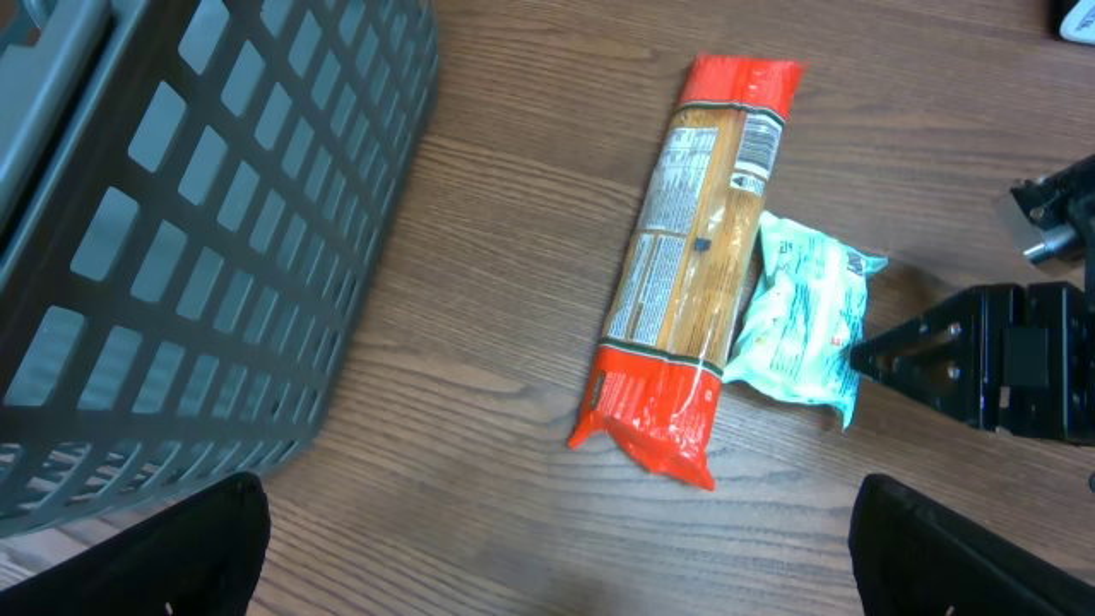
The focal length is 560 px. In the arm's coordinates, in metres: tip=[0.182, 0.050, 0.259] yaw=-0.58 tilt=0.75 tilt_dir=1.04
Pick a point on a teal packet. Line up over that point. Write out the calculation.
Teal packet: pixel (808, 308)
Where the gripper would land: (564, 487)
Offset right in the image ~ 0.150 m
Offset up in the image ~ 0.107 m
Image right, in the arm's axes = (cos(yaw), sin(yaw)) = (cos(-0.58), sin(-0.58)) = (0.836, -0.548)
Image up, in the arm's axes = (-sin(yaw), cos(yaw)) = (0.548, 0.836)
Move = offset right * image right + offset up * image up = 0.150 * (0.836, -0.548) + 0.107 * (0.548, 0.836) = (0.184, 0.007) m
Goal = tip + move = (0.182, 0.050) + (0.184, 0.007) = (0.366, 0.057) m
Length of the move = sqrt(0.184**2 + 0.007**2) = 0.184 m
Lined up already (within 0.02 m)? 0.184 >= 0.02, so no
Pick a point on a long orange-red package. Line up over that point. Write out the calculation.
Long orange-red package: pixel (656, 377)
Where the gripper would land: (564, 487)
Offset right in the image ~ 0.054 m
Offset up in the image ~ 0.064 m
Image right, in the arm's axes = (cos(yaw), sin(yaw)) = (cos(-0.58), sin(-0.58)) = (0.836, -0.548)
Image up, in the arm's axes = (-sin(yaw), cos(yaw)) = (0.548, 0.836)
Move = offset right * image right + offset up * image up = 0.054 * (0.836, -0.548) + 0.064 * (0.548, 0.836) = (0.080, 0.024) m
Goal = tip + move = (0.182, 0.050) + (0.080, 0.024) = (0.262, 0.074) m
Length of the move = sqrt(0.080**2 + 0.024**2) = 0.084 m
Lined up already (within 0.02 m)? 0.084 >= 0.02, so no
